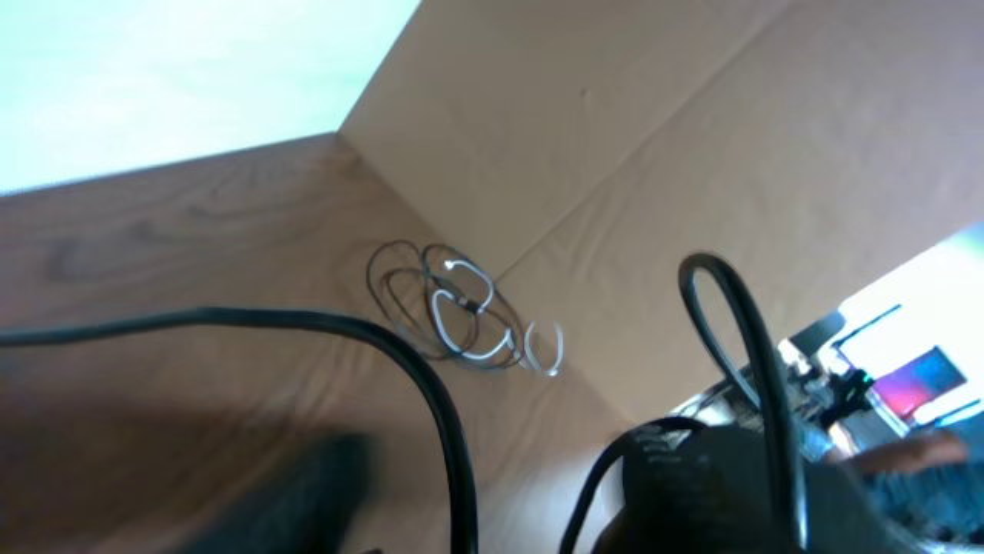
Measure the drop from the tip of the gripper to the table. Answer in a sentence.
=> I'd estimate 39.2 cm.
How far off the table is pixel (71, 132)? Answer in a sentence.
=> It's 7.0 cm up.
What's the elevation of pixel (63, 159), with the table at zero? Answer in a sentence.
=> Its height is 3.6 cm.
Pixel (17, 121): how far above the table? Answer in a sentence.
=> It's 8.8 cm up.
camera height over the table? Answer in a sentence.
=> The camera is at 45.7 cm.
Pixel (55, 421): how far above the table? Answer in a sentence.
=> It's 0.0 cm up.
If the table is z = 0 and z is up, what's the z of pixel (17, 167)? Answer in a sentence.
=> It's 3.5 cm up.
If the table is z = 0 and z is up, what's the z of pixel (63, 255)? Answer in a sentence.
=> Its height is 0.0 cm.
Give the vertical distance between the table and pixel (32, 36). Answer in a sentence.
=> It's 16.9 cm up.
